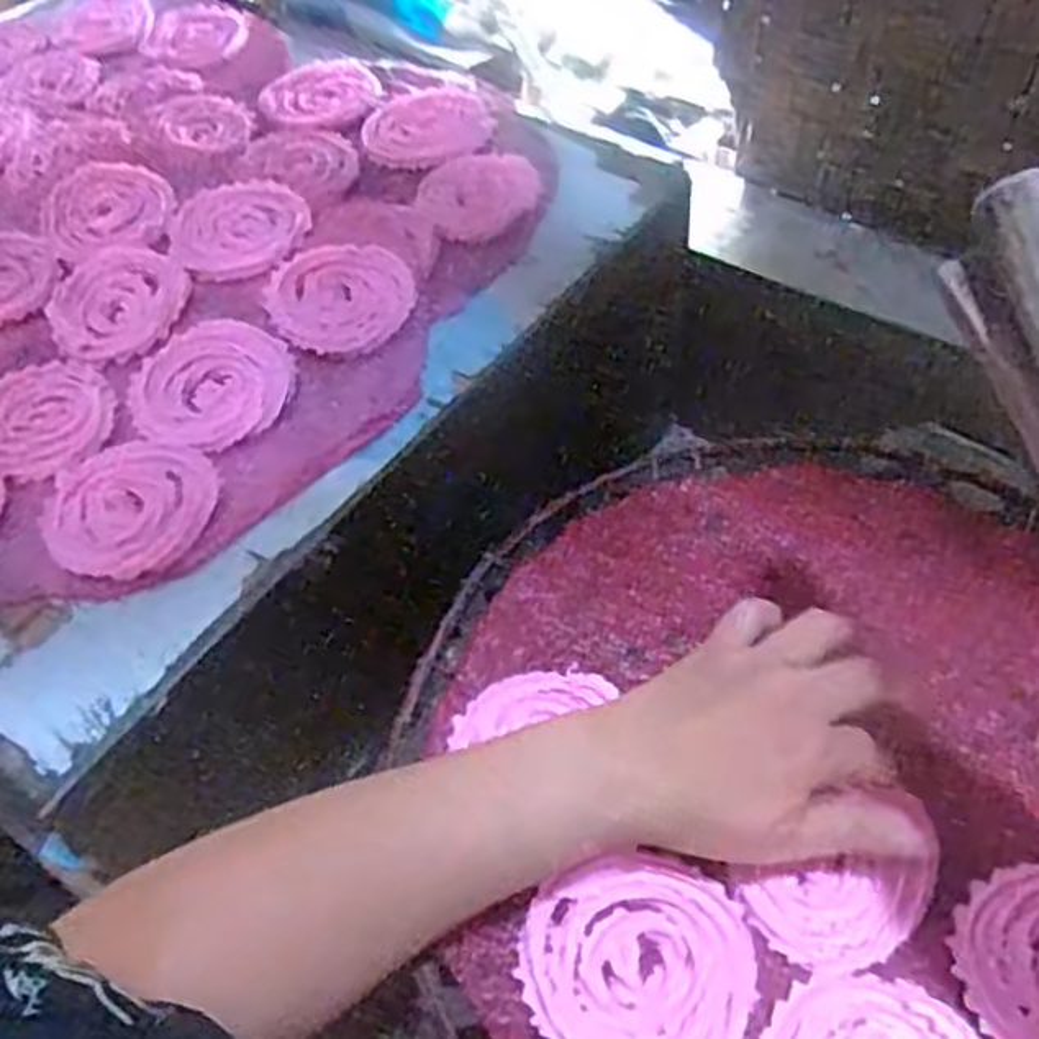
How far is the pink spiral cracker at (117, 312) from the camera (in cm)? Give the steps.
Edge pixels: (45, 305), (185, 304)
Real size ≈ 8.3 cm
Apparent size = √((185 - 45)² + (305 - 304)²) = 140 px
Focal length ≈ 1030 px
Depth = focal length × real size / apparent size = 1030 × 8.3 / 140 = 61.1 cm
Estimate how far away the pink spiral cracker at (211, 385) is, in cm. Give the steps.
Edge pixels: (128, 387), (295, 387)
Real size ≈ 9.2 cm
Apparent size = 295 - 128 = 167 px
Depth = focal length × real size / apparent size = 1030 × 9.2 / 167 = 56.7 cm
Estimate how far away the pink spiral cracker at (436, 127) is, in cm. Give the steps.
Edge pixels: (362, 149), (489, 106)
Real size ≈ 9.3 cm
Apparent size = √((489 - 362)² + (149 - 106)²) = 134 px
Depth = focal length × real size / apparent size = 1030 × 9.3 / 134 = 71.5 cm
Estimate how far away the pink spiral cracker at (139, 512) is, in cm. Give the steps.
Edge pixels: (42, 512), (213, 512)
Real size ≈ 8.6 cm
Apparent size = 213 - 42 = 171 px
Depth = focal length × real size / apparent size = 1030 × 8.6 / 171 = 51.8 cm
